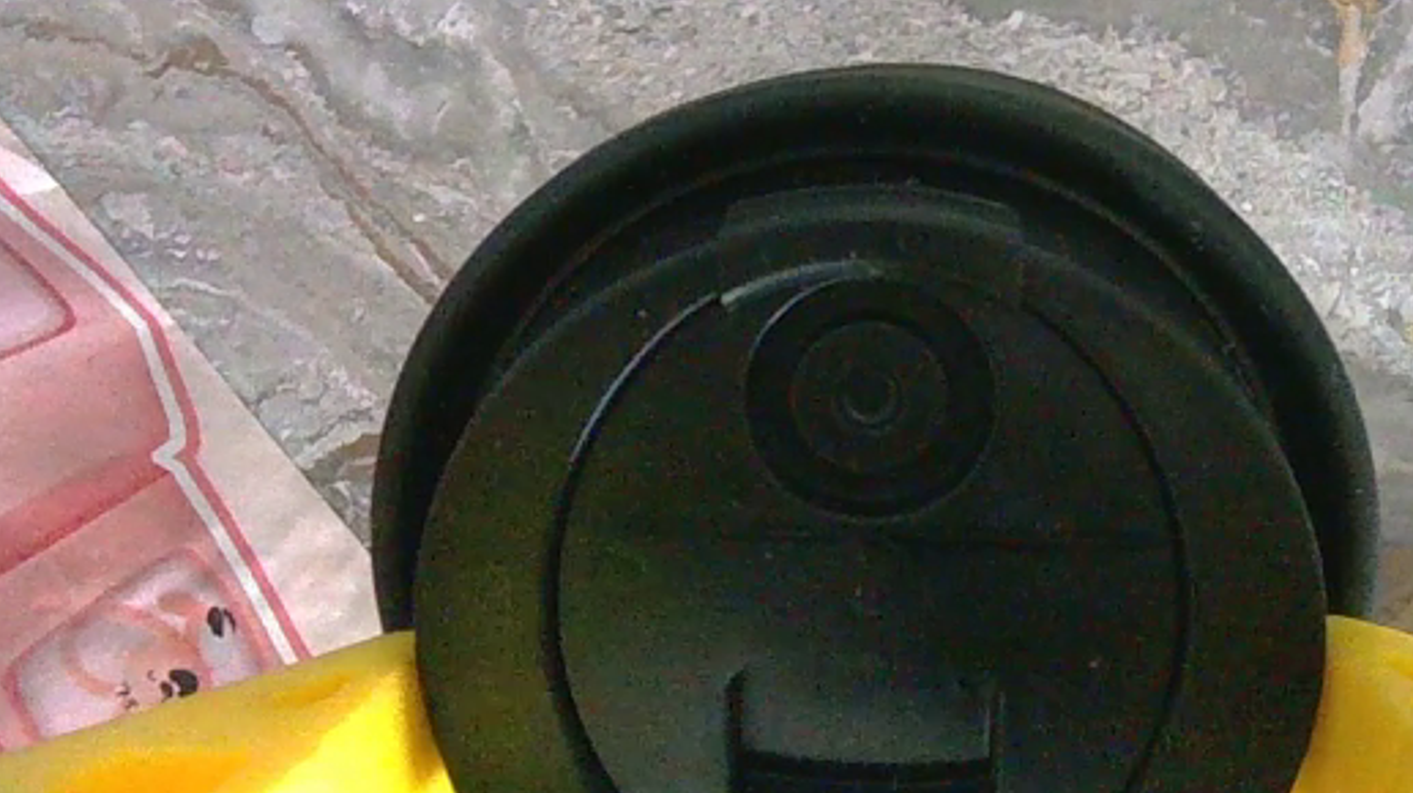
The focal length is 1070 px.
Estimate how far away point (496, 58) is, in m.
0.193
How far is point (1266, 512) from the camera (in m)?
0.079
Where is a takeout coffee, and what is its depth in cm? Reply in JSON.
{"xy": [867, 493], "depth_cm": 8.0}
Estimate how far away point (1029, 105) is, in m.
0.084
